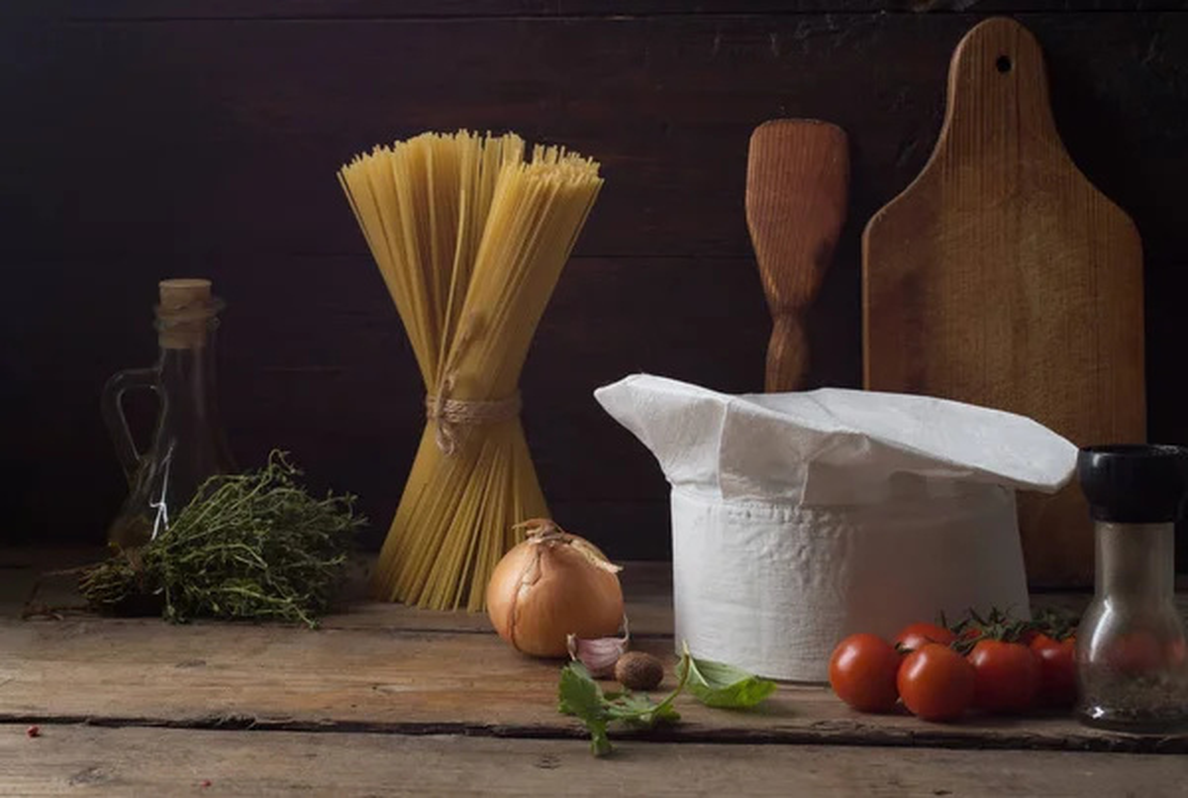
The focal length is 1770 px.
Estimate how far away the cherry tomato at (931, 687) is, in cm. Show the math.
Opposite edges: (936, 643), (936, 722)
Real size ~ 4.7 cm
Size in pixels = 722 - 643 = 79 px
Distance from the camera = focal length * real size / size in pixels = 1770 * 4.7 / 79 = 105.3 cm
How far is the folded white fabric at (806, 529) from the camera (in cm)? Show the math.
Opposite edges: (608, 414), (1076, 447)
Real size ~ 30.2 cm
Size in pixels = sqrt((1076 - 608)**2 + (447 - 414)**2) = 469 px
Distance from the camera = focal length * real size / size in pixels = 1770 * 30.2 / 469 = 114.0 cm
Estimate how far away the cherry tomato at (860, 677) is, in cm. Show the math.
Opposite edges: (865, 633), (865, 713)
Real size ~ 4.9 cm
Size in pixels = 713 - 633 = 80 px
Distance from the camera = focal length * real size / size in pixels = 1770 * 4.9 / 80 = 108.4 cm
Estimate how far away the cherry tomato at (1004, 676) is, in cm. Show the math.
Opposite edges: (1004, 641), (1004, 713)
Real size ~ 4.4 cm
Size in pixels = 713 - 641 = 72 px
Distance from the camera = focal length * real size / size in pixels = 1770 * 4.4 / 72 = 108.2 cm
